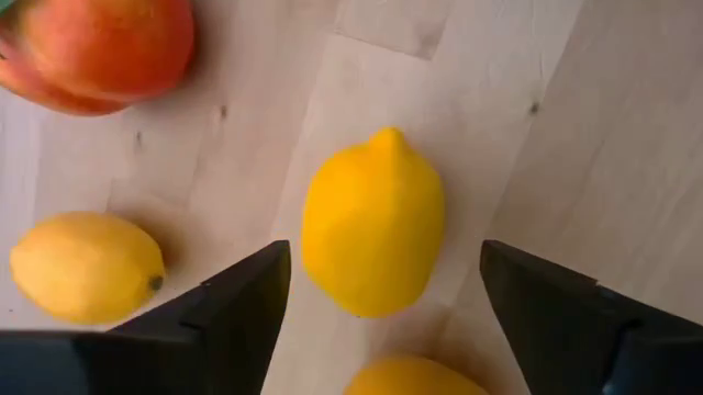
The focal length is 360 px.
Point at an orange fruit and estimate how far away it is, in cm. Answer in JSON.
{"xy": [99, 49], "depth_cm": 12.2}
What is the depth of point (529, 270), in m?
0.083
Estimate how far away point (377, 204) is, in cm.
11.6
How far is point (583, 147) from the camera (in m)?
0.142
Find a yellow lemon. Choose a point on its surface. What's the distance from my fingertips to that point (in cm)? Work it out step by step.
Where the fingertips would meet: at (387, 263), depth: about 11.0 cm
Yellow lemon: at (374, 219), depth: about 11.7 cm
Forward = object depth - fingertip depth = 11.7 - 11.0 = 0.7 cm
Right of the fingertips: about -0.4 cm
Down from the fingertips: about -1.3 cm
Total distance = sqrt(forward^2 + right^2 + down^2) = sqrt(0.7^2 + (-0.4)^2 + (-1.3)^2) = 1.5 cm
